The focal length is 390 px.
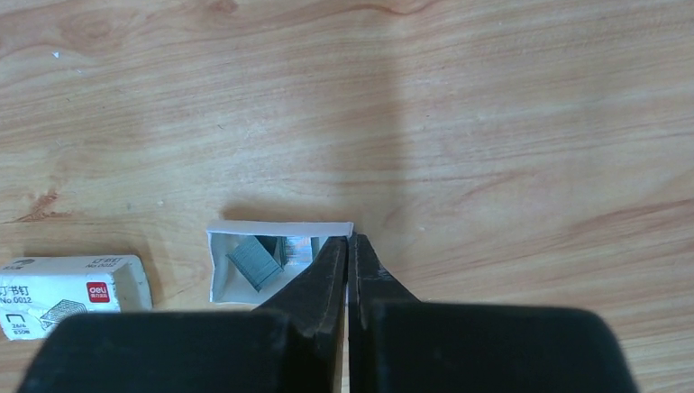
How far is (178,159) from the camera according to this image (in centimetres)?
14.6

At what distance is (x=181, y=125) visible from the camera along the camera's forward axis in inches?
5.59

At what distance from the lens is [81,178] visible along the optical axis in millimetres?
151

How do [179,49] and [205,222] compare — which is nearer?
[179,49]

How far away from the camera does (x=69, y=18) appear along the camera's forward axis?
0.132m

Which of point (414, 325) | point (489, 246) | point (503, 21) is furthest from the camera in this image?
point (489, 246)

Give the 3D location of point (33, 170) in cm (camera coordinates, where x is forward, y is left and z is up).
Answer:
(15.2, 12.4, 1.0)

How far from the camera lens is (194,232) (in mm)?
156

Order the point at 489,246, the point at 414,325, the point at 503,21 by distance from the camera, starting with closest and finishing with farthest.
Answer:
the point at 414,325, the point at 503,21, the point at 489,246

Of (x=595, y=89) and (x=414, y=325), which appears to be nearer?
(x=414, y=325)

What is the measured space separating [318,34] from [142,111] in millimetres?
70

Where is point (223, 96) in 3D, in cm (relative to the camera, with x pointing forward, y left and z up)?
(13.7, 4.4, 3.5)

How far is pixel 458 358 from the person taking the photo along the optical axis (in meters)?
0.031

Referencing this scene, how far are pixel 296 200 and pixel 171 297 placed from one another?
7.4 cm

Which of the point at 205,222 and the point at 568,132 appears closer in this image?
the point at 568,132

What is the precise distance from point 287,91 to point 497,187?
8.4 cm

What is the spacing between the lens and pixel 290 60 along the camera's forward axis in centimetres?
13.2

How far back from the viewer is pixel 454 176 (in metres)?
0.142

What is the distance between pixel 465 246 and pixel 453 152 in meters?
0.038

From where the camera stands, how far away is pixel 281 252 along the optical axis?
5.80 inches

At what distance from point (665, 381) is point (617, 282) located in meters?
0.058

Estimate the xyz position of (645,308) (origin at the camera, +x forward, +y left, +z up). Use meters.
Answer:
(0.155, -0.121, -0.046)
